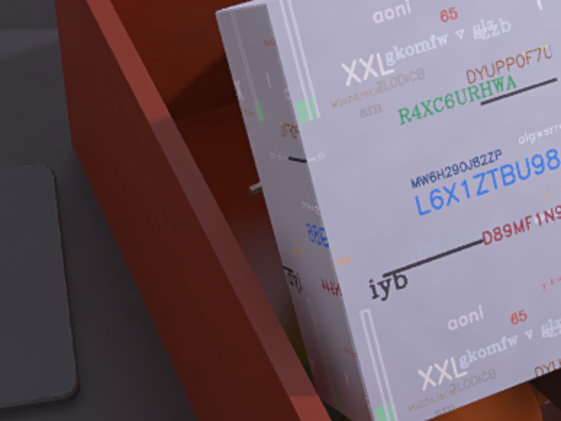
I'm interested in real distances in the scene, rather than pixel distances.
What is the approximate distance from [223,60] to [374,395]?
315mm

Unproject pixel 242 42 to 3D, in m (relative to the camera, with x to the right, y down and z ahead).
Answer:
(-0.014, -0.061, 0.445)

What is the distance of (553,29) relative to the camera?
450 millimetres

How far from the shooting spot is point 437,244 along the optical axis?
0.443 meters

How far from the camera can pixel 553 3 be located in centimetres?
44.9

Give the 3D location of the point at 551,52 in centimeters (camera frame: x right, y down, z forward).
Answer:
(9.9, -5.7, 45.1)

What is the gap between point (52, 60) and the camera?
759 mm

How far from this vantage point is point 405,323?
44.3 cm

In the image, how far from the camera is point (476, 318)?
0.452 meters

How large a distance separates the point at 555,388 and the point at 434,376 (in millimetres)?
66

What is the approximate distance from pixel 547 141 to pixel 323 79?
91 mm

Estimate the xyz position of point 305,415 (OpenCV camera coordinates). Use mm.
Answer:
(9, 73, 434)

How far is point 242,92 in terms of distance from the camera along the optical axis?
0.464m

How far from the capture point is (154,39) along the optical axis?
66.9 centimetres

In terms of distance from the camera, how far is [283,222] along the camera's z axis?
468 millimetres
